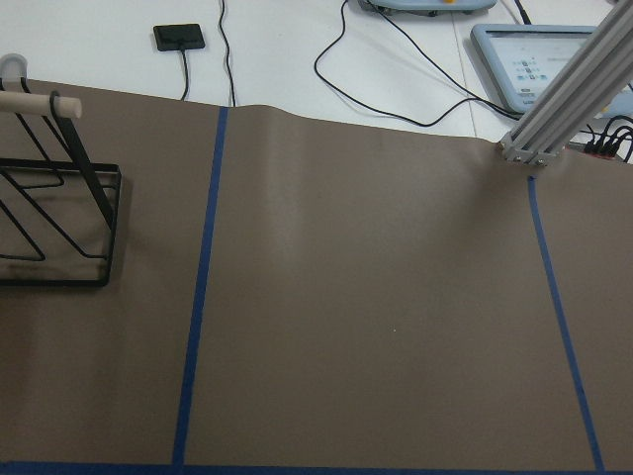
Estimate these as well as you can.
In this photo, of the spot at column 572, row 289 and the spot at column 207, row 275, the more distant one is the spot at column 572, row 289.
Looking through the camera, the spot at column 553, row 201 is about 59.1 centimetres away.
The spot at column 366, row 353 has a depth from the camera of 45.7 centimetres.
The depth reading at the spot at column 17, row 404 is 38.2 centimetres.
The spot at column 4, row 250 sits 43.2 centimetres from the camera.
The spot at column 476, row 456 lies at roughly 43.1 centimetres from the camera.
